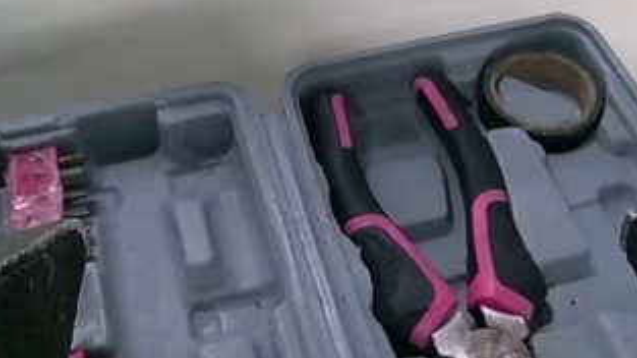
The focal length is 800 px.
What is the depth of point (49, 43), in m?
0.322
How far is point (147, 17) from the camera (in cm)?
32.9
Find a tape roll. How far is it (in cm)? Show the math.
Location: (558, 72)
Endpoints: (481, 71), (600, 119)
Span in the image = √((600 - 481)² + (119 - 71)²) = 128 px
Real span ≈ 4.4 cm
Distance = focal length · real span / span in the image = 800 · 4.4 / 128 = 27.5 cm
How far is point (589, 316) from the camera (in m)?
0.233
